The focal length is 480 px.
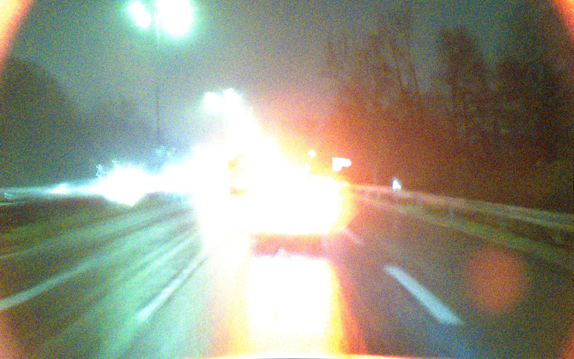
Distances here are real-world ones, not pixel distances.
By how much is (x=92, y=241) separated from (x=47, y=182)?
35776 mm

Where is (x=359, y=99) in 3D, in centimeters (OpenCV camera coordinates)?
(455, -497, 3247)

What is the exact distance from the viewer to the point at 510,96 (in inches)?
1422

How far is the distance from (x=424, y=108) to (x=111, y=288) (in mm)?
33721

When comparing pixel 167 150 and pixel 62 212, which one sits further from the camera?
pixel 167 150

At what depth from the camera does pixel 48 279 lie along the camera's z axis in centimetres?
675

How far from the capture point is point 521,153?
69.9ft

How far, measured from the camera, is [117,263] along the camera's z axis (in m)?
8.10

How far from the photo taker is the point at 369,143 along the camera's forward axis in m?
35.0

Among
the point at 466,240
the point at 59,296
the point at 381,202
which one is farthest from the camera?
the point at 381,202

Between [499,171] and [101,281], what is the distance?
19550mm

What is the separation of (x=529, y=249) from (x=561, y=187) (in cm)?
578

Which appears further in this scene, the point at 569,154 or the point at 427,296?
the point at 569,154

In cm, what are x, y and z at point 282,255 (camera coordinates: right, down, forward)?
(-18, 143, 928)

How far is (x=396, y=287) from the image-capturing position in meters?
6.72

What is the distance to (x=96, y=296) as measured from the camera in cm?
597

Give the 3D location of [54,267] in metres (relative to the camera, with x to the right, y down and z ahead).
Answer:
(-3.77, 1.38, 7.68)

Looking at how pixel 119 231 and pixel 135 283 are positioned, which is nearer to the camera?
pixel 135 283

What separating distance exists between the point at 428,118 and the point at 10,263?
3020 cm

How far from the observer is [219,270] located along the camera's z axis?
7.76m

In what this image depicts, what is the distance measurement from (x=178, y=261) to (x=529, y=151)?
1795cm

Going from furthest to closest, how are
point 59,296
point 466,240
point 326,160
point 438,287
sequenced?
point 326,160
point 466,240
point 438,287
point 59,296

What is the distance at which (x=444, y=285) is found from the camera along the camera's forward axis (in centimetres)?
696
